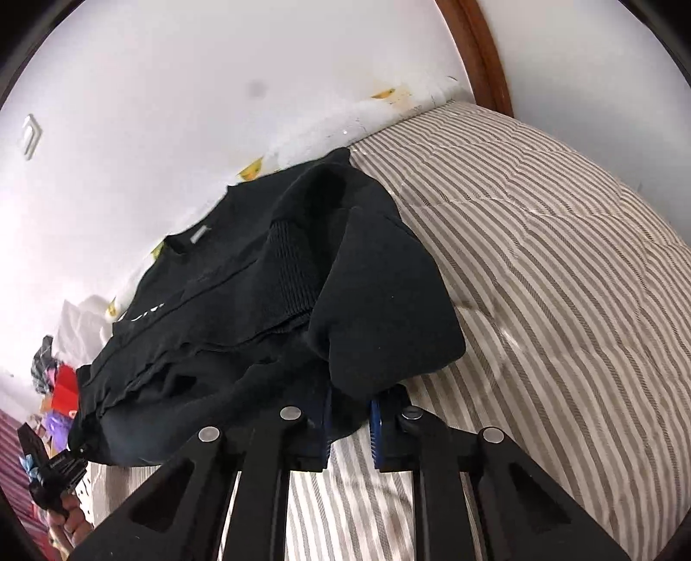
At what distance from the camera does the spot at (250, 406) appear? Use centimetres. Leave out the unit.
14.5
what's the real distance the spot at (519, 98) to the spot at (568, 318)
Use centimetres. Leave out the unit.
44.3
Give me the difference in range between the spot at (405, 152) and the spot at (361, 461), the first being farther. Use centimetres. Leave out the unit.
17.1
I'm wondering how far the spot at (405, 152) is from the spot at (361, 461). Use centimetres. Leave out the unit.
32.2
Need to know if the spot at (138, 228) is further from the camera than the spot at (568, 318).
yes
